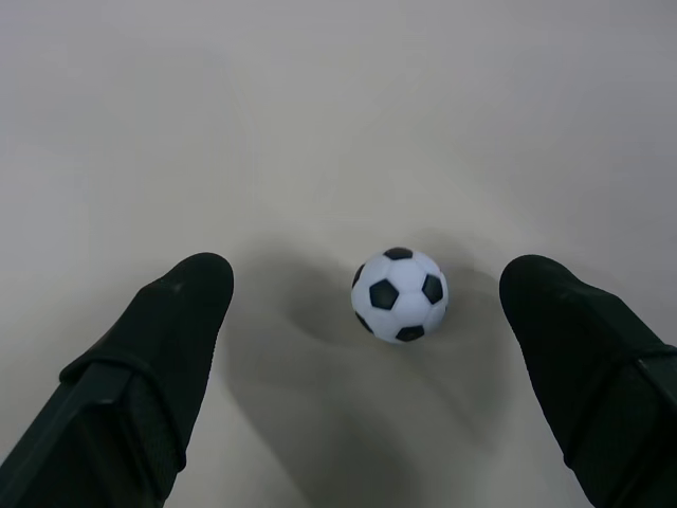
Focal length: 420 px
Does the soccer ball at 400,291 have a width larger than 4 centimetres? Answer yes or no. no
